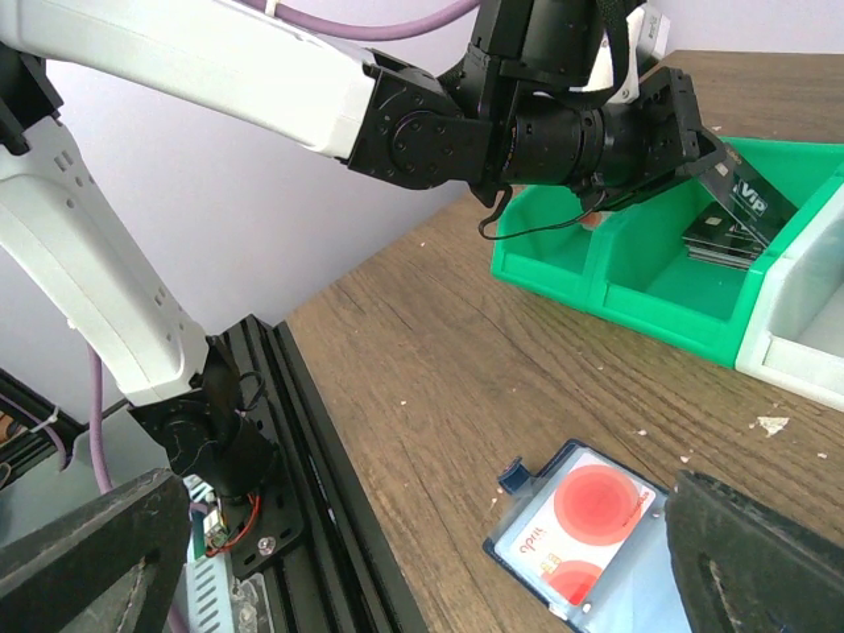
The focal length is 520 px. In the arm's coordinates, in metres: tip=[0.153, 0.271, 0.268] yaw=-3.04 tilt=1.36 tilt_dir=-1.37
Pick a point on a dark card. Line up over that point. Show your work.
Dark card: at (745, 201)
Spot straight below the gripper: below the image
Error right in the image ≈ 0.185 m
Error up in the image ≈ 0.304 m
Image right, in the arm's axes = (cos(yaw), sin(yaw)) = (cos(-3.04), sin(-3.04)) = (-0.995, -0.101)
Image up, in the arm's axes = (-sin(yaw), cos(yaw)) = (0.101, -0.995)
Move = error right × image right + error up × image up = 0.185 × (-0.995, -0.101) + 0.304 × (0.101, -0.995) = (-0.153, -0.321) m
Target = tip + move = (0.153, 0.271) + (-0.153, -0.321) = (0.000, -0.050) m
Distance to move = √((-0.153)² + (-0.321)²) = 0.356 m
Lined up already (within 0.02 m)? 0.356 ≥ 0.02, so no
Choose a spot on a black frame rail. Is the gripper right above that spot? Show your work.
Black frame rail: at (317, 463)
Spot straight below the gripper: below the image
Error right in the image ≈ -0.222 m
Error up in the image ≈ 0.236 m
Image right, in the arm's axes = (cos(yaw), sin(yaw)) = (cos(-3.04), sin(-3.04)) = (-0.995, -0.101)
Image up, in the arm's axes = (-sin(yaw), cos(yaw)) = (0.101, -0.995)
Move = error right × image right + error up × image up = -0.222 × (-0.995, -0.101) + 0.236 × (0.101, -0.995) = (0.245, -0.212) m
Target = tip + move = (0.153, 0.271) + (0.245, -0.212) = (0.398, 0.059) m
Distance to move = √(0.245² + (-0.212)²) = 0.324 m
Lined up (within 0.02 m)? 0.324 ≥ 0.02, so no
